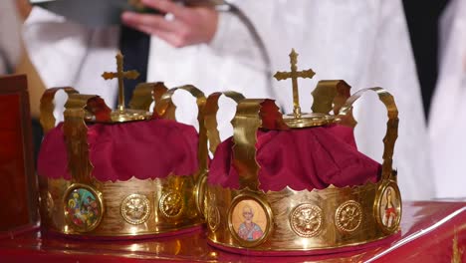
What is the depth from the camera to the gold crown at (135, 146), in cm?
286.2
